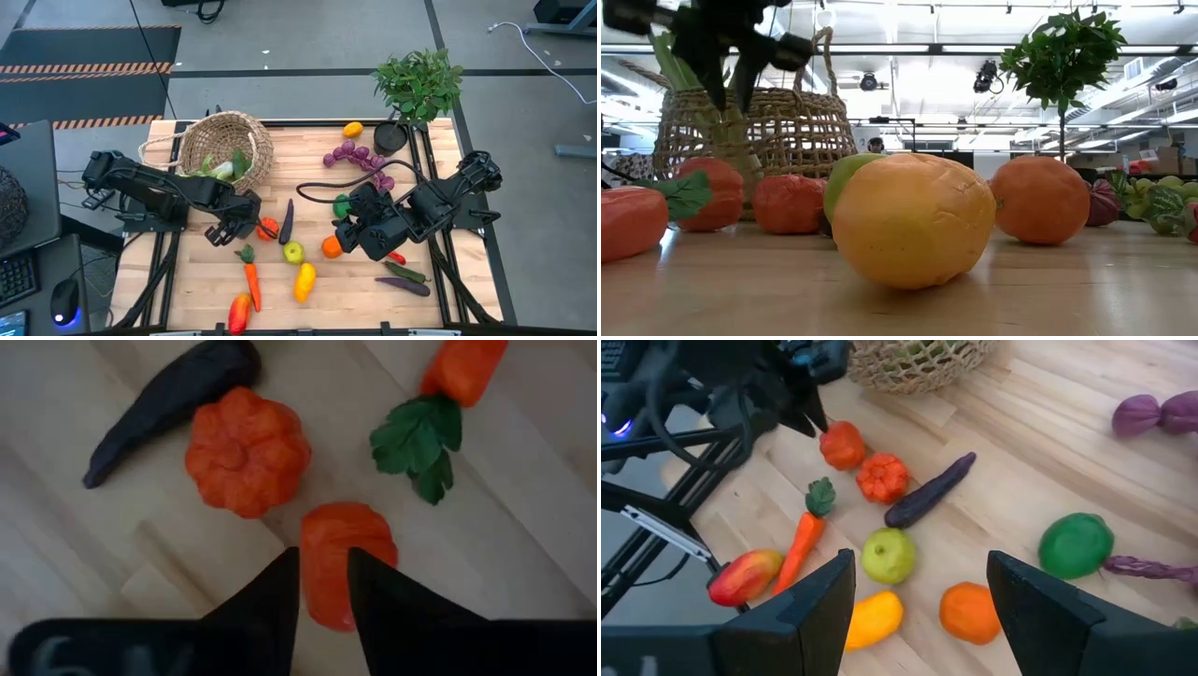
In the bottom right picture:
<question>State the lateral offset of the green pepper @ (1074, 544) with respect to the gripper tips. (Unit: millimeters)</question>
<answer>right: 184 mm</answer>
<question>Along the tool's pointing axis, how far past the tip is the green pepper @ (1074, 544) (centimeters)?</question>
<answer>19.9 cm</answer>
